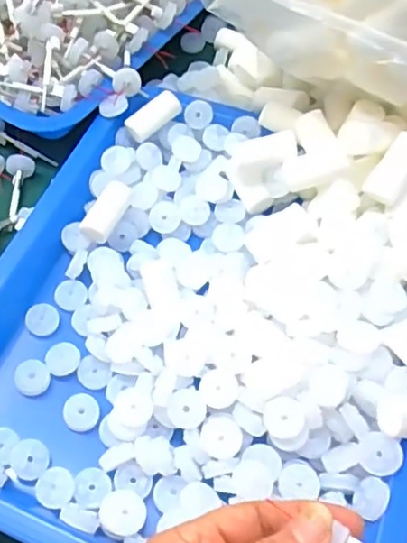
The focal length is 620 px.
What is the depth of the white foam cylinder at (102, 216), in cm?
41.6
